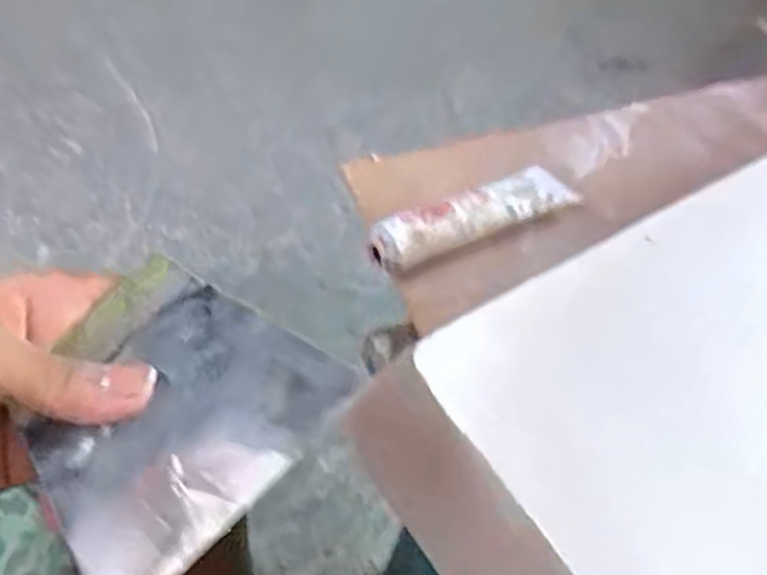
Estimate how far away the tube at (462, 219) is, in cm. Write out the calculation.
Endpoints: (371, 255), (559, 180)
True span ≈ 13.9 cm
Span in pixels = √((559 - 371)² + (255 - 180)²) = 202 px
Focal length ≈ 740 px
Depth = focal length × true span / span in pixels = 740 × 13.9 / 202 = 50.9 cm
